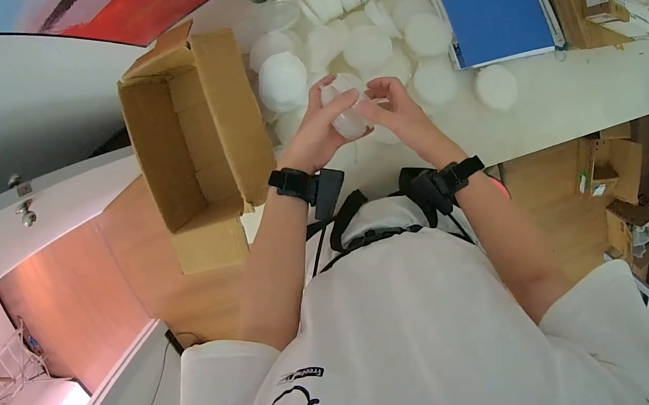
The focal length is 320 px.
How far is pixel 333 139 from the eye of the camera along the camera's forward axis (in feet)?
1.491

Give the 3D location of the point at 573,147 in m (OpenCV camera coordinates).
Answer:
(1.229, -0.283, 1.212)

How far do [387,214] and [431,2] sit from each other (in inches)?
17.43

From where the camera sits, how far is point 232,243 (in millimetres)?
529

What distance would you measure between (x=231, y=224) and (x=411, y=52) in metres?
0.468

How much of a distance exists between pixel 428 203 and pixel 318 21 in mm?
386

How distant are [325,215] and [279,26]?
403mm

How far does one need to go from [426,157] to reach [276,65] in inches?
12.86

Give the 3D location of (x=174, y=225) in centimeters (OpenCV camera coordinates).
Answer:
(-30.2, 4.5, 58.7)

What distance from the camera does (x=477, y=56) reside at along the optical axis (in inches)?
21.02

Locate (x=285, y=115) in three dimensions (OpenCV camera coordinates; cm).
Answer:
(-7.7, -16.9, 60.0)

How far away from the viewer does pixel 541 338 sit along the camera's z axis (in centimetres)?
18.9

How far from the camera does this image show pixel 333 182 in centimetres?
43.5

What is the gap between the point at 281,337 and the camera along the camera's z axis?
35.2 centimetres

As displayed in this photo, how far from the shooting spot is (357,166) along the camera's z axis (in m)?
0.672

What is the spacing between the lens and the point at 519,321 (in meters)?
0.219

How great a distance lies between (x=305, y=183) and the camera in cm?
42.9
